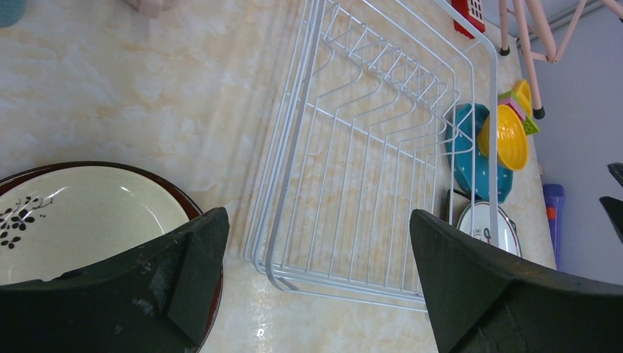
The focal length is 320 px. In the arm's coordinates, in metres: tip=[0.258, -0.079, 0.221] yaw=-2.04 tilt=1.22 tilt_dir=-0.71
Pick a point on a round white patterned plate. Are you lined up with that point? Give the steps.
Round white patterned plate: pixel (83, 212)
Where the gripper would land if lowered vertically: (206, 243)
Error right in the picture ≈ -0.105 m
Error up in the picture ≈ 0.020 m
Picture right, in the arm's axes = (cos(yaw), sin(yaw)) = (cos(-2.04), sin(-2.04)) = (-0.452, -0.892)
Picture up, in the arm's axes = (-sin(yaw), cos(yaw)) = (0.892, -0.452)
Move = error right × picture right + error up × picture up = -0.105 × (-0.452, -0.892) + 0.020 × (0.892, -0.452) = (0.065, 0.085) m
Goal = tip + move = (0.258, -0.079) + (0.065, 0.085) = (0.323, 0.006) m
Distance to move = √(0.065² + 0.085²) = 0.107 m
Lined up (within 0.02 m)? 0.107 ≥ 0.02, so no
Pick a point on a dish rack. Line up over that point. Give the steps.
Dish rack: pixel (355, 169)
Where the gripper would land if lowered vertically: (206, 243)
Error right in the picture ≈ 0.192 m
Error up in the picture ≈ 0.108 m
Picture right, in the arm's axes = (cos(yaw), sin(yaw)) = (cos(-2.04), sin(-2.04)) = (-0.452, -0.892)
Picture up, in the arm's axes = (-sin(yaw), cos(yaw)) = (0.892, -0.452)
Move = error right × picture right + error up × picture up = 0.192 × (-0.452, -0.892) + 0.108 × (0.892, -0.452) = (0.010, -0.220) m
Goal = tip + move = (0.258, -0.079) + (0.010, -0.220) = (0.268, -0.299) m
Distance to move = √(0.010² + (-0.220)²) = 0.220 m
Lined up already (within 0.02 m)? 0.220 ≥ 0.02, so no
